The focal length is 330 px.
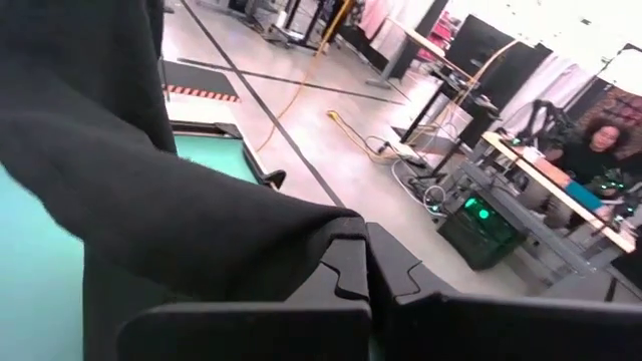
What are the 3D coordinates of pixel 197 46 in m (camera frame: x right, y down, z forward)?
(-1.497, -1.592, 3.788)

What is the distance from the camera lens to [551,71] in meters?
3.198

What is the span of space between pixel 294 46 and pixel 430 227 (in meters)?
4.062

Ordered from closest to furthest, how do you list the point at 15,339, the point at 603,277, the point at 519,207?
the point at 15,339
the point at 519,207
the point at 603,277

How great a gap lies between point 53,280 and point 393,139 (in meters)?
4.116

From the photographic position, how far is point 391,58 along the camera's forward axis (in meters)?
5.736

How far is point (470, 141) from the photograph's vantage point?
3463 mm

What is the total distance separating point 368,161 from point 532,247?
1746 mm

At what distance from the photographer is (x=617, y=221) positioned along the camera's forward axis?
2435 millimetres

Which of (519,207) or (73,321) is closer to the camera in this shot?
(73,321)

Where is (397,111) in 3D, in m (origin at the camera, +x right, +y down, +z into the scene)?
(1.181, -1.144, 5.271)

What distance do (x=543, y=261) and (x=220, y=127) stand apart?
3234 millimetres

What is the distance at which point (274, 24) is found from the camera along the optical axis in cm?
548.9

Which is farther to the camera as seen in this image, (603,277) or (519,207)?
(603,277)

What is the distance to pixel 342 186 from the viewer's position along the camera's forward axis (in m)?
2.845

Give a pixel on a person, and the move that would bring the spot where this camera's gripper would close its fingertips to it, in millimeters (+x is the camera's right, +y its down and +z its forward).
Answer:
[594,140], offset (2600, -421, 3010)

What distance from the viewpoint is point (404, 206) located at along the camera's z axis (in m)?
3.075

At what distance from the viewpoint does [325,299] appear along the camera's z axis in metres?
0.059
